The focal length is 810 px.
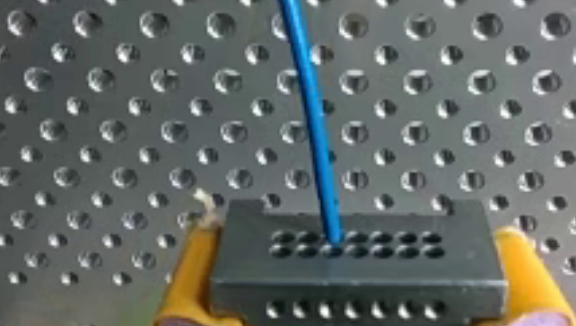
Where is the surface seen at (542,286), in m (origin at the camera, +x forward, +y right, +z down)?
(0.116, 0.037, 0.018)

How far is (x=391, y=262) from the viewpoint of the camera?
114mm

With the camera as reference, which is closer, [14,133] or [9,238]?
[14,133]

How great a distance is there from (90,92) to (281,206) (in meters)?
0.075

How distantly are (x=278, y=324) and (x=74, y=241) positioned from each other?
20.7 centimetres

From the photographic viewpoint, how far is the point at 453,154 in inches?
10.54

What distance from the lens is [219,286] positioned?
113 millimetres

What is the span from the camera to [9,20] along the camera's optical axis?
0.251 m

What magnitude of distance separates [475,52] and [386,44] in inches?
1.07

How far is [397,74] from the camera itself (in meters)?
0.250

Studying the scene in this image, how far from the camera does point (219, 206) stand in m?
0.289

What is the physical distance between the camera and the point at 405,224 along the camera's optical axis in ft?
0.399

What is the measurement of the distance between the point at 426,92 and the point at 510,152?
39 mm

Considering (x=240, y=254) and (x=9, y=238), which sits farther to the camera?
(x=9, y=238)

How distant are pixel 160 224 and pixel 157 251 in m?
0.014

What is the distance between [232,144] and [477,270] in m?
0.169

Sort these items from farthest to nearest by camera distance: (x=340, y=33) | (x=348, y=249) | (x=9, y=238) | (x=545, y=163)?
(x=9, y=238) → (x=545, y=163) → (x=340, y=33) → (x=348, y=249)

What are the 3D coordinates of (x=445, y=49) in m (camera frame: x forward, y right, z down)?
(0.247, 0.049, -0.035)

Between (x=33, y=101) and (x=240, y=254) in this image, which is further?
(x=33, y=101)

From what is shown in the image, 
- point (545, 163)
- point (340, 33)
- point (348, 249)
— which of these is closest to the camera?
point (348, 249)

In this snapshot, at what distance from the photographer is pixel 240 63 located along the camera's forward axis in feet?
0.829

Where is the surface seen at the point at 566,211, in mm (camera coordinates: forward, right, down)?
(278, 97, 17)

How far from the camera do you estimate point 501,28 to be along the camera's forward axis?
9.32 inches
